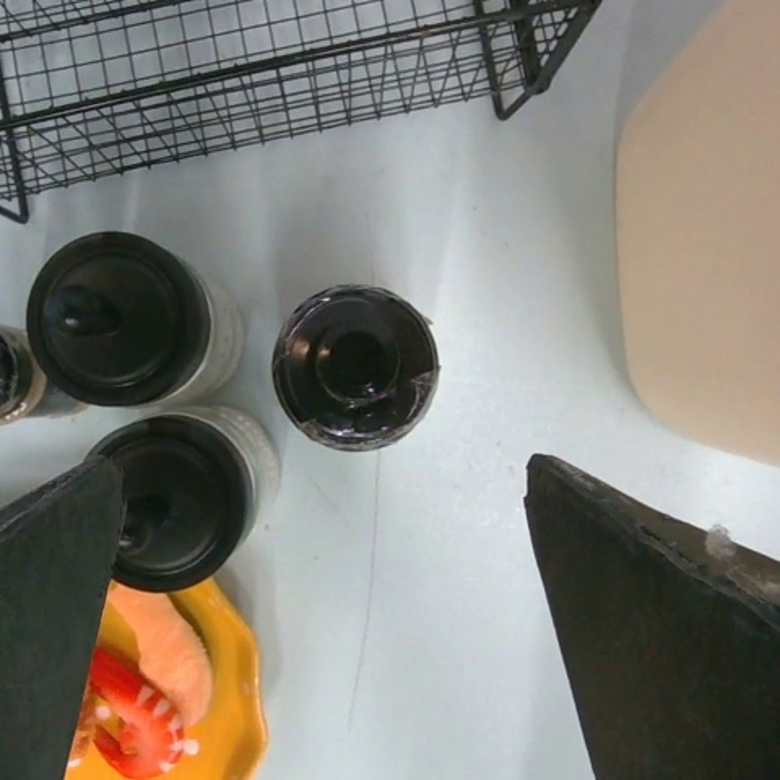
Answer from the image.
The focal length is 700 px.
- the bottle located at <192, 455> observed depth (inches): 10
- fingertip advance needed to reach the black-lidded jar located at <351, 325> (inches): 3
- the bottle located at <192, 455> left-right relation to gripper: left
